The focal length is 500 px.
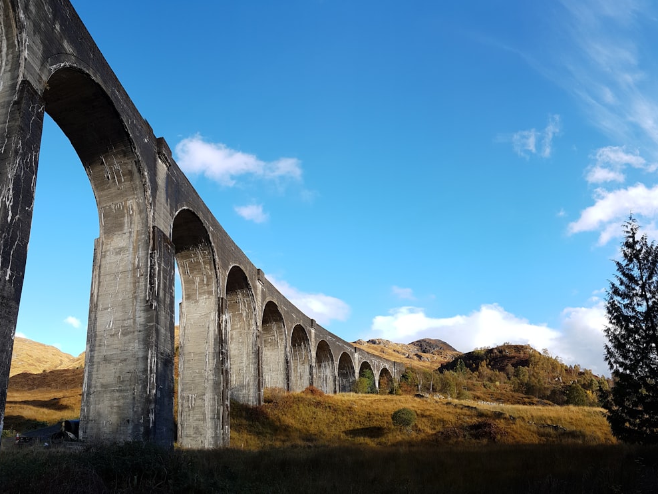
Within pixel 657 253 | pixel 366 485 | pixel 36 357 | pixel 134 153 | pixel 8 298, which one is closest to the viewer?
pixel 8 298

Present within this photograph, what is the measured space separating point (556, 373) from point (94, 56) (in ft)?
259

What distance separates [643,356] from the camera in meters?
16.9

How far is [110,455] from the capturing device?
897 centimetres

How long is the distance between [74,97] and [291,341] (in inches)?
1167

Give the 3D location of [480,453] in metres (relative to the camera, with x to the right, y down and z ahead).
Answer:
(4.47, 6.09, 14.86)

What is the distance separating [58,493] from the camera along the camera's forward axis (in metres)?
6.44

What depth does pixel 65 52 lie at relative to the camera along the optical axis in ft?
38.0

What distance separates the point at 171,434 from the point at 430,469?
7.48 metres

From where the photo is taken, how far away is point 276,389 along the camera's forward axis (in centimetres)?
3101

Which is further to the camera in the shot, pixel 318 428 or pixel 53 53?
pixel 318 428

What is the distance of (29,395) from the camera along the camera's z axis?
40.0 meters

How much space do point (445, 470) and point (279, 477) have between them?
415 cm

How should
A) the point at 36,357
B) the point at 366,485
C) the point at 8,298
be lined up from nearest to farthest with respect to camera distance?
the point at 8,298 < the point at 366,485 < the point at 36,357

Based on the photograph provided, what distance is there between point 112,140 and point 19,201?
20.8 feet

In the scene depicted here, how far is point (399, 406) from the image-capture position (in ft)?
100

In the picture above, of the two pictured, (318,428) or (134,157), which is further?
(318,428)

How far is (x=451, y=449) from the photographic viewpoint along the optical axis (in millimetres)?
16800

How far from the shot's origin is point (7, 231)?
28.3 ft

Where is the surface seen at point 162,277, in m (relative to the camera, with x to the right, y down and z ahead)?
(-5.11, 0.93, 15.42)

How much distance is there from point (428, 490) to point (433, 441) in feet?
45.0

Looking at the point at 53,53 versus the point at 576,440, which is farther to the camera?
the point at 576,440

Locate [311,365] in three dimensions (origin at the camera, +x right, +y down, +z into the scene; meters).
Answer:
(-1.45, 9.52, 40.59)
